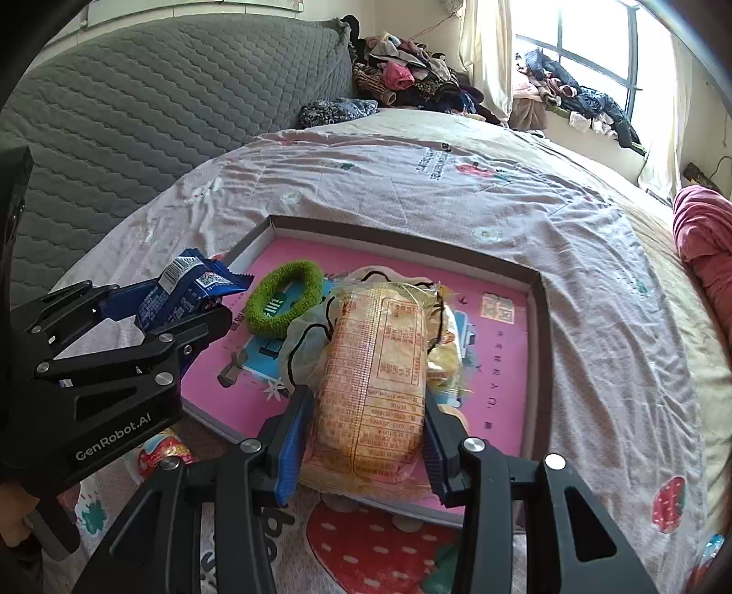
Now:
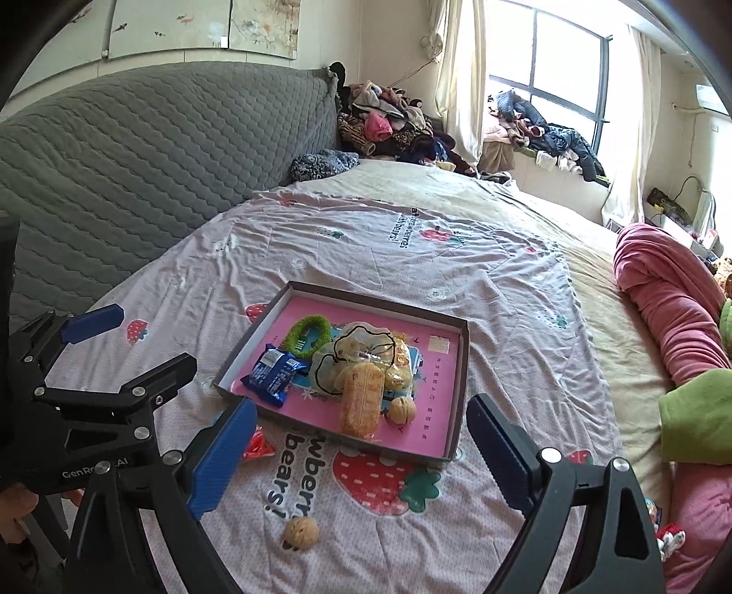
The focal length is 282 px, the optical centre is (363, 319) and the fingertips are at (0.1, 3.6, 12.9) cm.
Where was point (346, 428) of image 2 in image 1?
[339, 461]
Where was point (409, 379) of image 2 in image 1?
[455, 369]
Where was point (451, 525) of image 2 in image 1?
out of view
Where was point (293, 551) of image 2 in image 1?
out of view
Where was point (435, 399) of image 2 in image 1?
[498, 404]
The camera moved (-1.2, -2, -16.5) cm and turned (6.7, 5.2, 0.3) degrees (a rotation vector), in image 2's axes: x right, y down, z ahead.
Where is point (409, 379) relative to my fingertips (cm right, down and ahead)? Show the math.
Same point in image 1: (455, 369)
Lens distortion: small
Corrected for the turn = (455, 369) rotated by (-6.7, -5.2, -0.3) degrees = (430, 402)
Shift in y = 402 − 379 = 23 px
Pixels from centre = 402 − 319 = 83 px
Depth = (focal length × move down − pixels from centre × move ahead) / shift = (282 × (-2) − 83 × (-16.5)) / 23 = (-564 − (-1369.5)) / 23 = 805.5 / 23 = 35.0 cm
Right of the camera ≈ 5.9 cm
Down from the camera ≈ 7.6 cm
From the fingertips = (right, down, depth) − fingertips = (5.9, 7.6, 35.0) − (0.1, 3.6, 12.9) = (5.8, 4.0, 22.1) cm
If I closed now, would that point be between the fingertips? no
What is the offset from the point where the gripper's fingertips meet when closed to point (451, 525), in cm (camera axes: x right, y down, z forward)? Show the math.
Same point in image 1: out of view, so can't triangulate
Depth ≈ 22.6 cm
Right of the camera ≈ 9.2 cm
Down from the camera ≈ 21.5 cm
From the fingertips = (right, down, depth) − fingertips = (9.2, 21.5, 22.6) − (0.1, 3.6, 12.9) = (9.1, 17.9, 9.7) cm
If I closed now, would that point be between the fingertips? no
